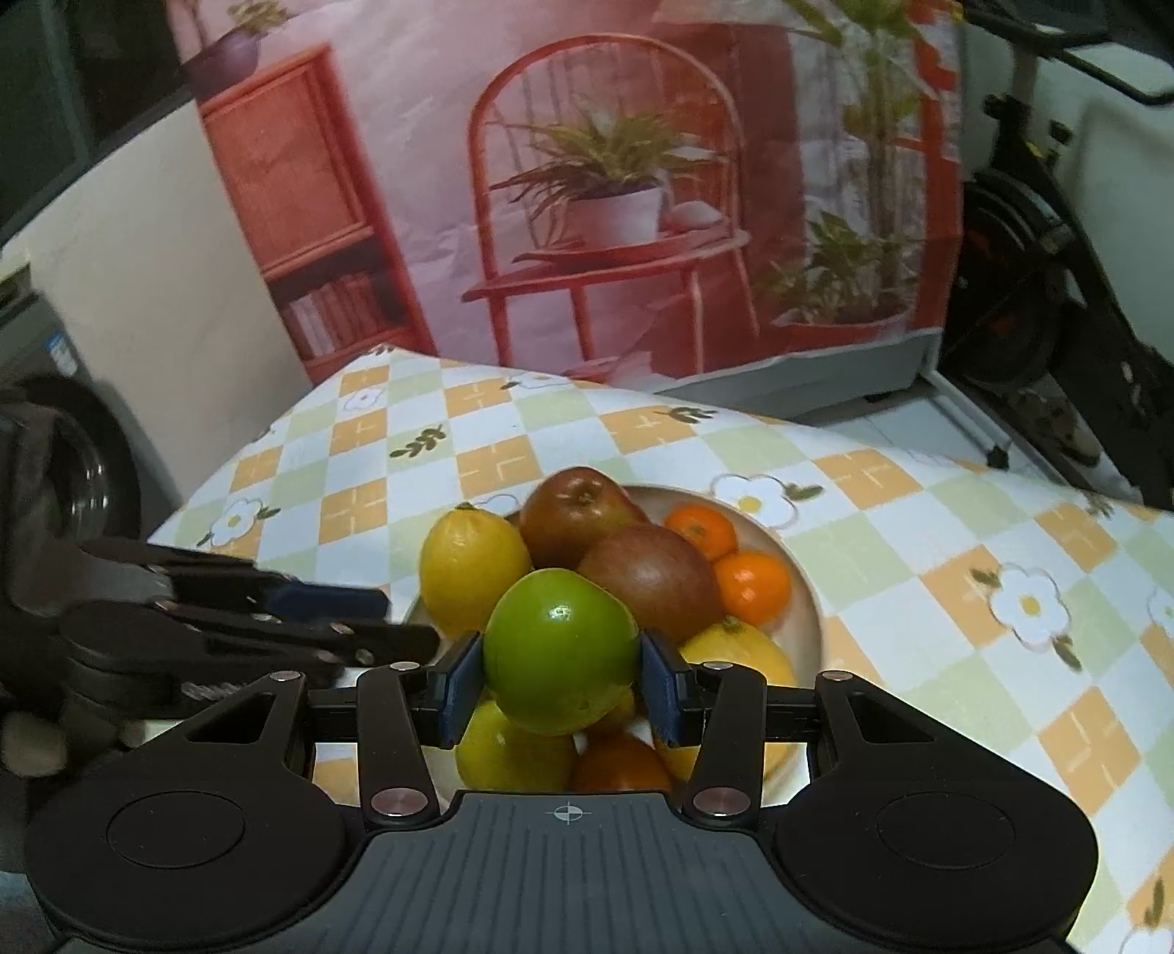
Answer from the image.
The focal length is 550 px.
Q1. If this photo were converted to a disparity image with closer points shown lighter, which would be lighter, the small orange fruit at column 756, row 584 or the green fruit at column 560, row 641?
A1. the green fruit

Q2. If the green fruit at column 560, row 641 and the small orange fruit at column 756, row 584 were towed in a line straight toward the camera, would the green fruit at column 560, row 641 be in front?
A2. yes

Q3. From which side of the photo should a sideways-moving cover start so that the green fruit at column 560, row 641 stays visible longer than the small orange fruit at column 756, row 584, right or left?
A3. right

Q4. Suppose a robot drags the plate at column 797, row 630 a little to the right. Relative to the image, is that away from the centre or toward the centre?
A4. away from the centre

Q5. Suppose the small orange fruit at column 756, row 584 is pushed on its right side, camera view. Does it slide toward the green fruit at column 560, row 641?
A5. yes

